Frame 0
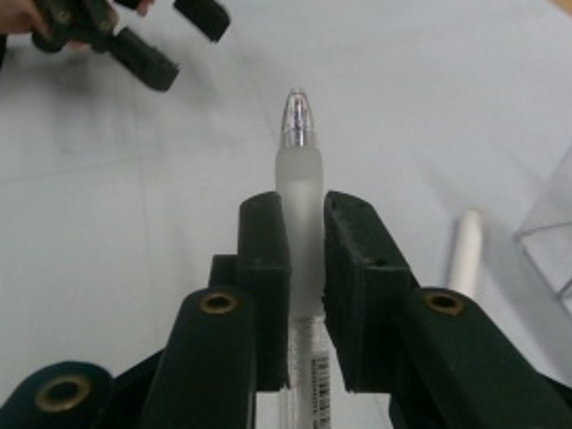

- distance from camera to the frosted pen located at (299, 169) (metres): 0.097
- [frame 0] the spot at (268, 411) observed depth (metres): 0.199
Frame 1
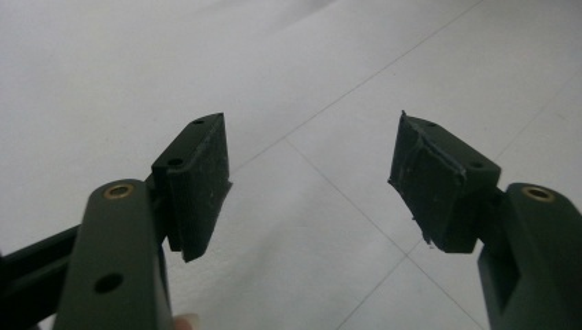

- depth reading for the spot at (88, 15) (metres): 0.242
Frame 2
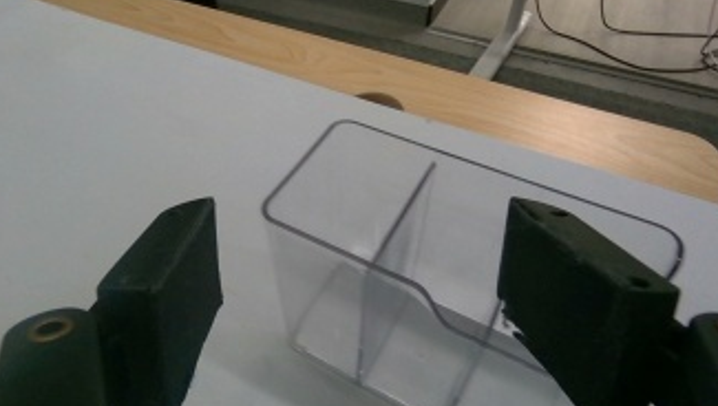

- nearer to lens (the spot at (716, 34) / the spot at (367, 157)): spot at (367, 157)
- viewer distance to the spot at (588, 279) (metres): 0.079
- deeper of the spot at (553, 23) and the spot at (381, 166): spot at (553, 23)
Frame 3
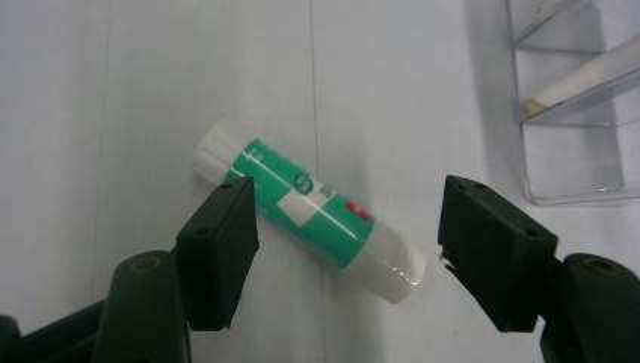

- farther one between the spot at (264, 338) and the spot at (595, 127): spot at (595, 127)
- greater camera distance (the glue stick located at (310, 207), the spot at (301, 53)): spot at (301, 53)
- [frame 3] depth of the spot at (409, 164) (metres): 0.154
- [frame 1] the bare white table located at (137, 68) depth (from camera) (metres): 0.209
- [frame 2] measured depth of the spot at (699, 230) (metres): 0.294
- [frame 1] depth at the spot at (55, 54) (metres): 0.217
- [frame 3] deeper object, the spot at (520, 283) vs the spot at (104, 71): spot at (104, 71)
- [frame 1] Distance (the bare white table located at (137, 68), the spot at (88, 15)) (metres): 0.085
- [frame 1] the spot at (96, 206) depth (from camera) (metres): 0.070
